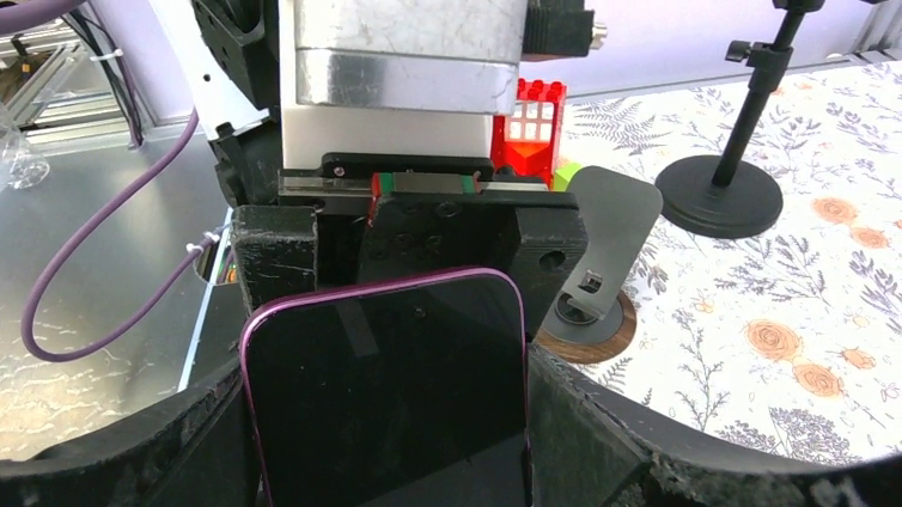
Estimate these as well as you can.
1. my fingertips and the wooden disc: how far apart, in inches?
11.9 inches from the fingertips.
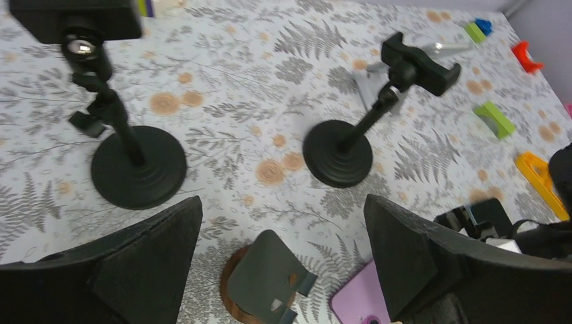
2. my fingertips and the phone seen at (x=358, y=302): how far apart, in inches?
11.2 inches from the fingertips.
